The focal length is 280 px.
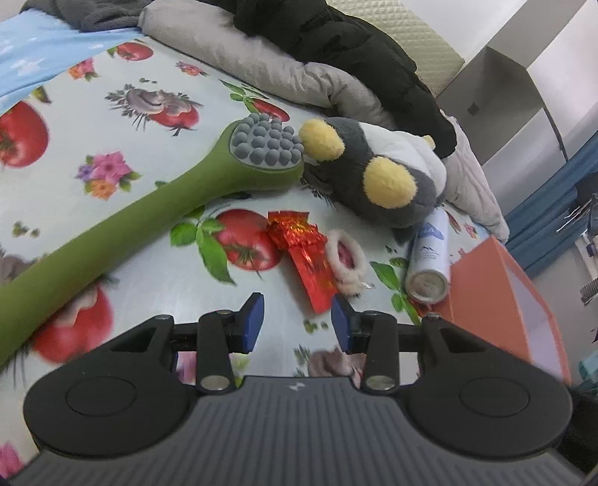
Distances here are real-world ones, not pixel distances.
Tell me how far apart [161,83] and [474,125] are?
2.250 m

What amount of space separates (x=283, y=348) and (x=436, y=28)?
211.7 cm

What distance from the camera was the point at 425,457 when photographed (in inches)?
1.36

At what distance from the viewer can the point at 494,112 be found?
1.606 m

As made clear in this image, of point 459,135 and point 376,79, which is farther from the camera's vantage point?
point 459,135

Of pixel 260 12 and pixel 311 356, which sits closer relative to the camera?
pixel 311 356

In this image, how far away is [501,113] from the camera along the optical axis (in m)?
1.539

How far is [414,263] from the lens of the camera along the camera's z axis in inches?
13.38

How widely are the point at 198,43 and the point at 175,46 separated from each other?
4.3 cm

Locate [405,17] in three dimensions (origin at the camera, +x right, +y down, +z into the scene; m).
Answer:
(0.678, -1.380, 1.281)

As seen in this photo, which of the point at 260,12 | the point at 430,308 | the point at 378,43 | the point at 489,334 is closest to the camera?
the point at 489,334

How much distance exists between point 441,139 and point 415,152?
23.3 cm

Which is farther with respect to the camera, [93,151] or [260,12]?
[260,12]

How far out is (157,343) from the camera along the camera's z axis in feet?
0.246

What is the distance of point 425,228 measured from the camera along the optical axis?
1.308 feet

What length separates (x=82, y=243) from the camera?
0.137 m

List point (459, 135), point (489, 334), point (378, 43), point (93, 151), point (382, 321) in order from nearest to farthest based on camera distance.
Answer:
point (382, 321) → point (93, 151) → point (489, 334) → point (378, 43) → point (459, 135)

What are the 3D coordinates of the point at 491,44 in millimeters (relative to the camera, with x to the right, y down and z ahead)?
(1376, -1357, 1271)

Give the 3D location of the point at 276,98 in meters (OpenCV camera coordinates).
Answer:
(-0.041, -0.249, 0.468)

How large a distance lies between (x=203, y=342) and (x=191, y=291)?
123 millimetres

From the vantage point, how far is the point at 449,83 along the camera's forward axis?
1.603 meters

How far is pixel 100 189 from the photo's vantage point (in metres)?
0.189

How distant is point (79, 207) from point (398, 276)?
365 millimetres
